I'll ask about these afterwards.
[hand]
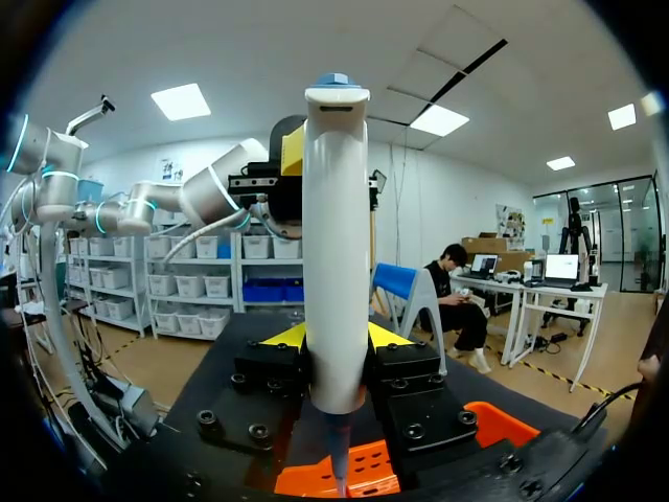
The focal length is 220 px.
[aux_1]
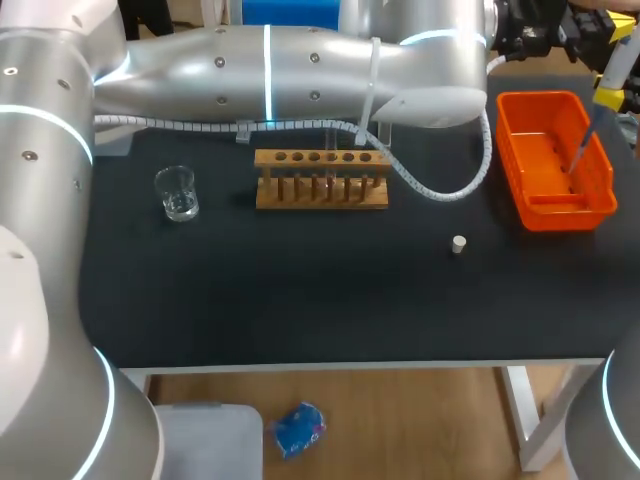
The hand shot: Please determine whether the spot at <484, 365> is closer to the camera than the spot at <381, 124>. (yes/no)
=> yes
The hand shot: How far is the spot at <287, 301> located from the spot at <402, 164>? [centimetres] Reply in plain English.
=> The distance separating the spot at <287, 301> and the spot at <402, 164> is roughly 252 cm.
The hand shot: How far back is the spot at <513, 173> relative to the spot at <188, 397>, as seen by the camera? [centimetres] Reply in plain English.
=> From the viewpoint, the spot at <513, 173> is farther than the spot at <188, 397> by approximately 325 cm.
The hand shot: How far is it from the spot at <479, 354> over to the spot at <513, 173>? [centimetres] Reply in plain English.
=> As the crow flies, the spot at <479, 354> to the spot at <513, 173> is 423 cm.
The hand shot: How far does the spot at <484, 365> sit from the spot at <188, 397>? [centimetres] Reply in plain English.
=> The direct distance between the spot at <188, 397> and the spot at <484, 365> works out to 203 cm.
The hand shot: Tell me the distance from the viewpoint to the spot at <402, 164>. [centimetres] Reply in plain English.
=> The image puts the spot at <402, 164> at a depth of 311 cm.
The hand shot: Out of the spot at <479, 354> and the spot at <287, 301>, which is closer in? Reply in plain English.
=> Looking at the spot at <479, 354> and the spot at <287, 301>, the camera sits closer to the spot at <479, 354>.
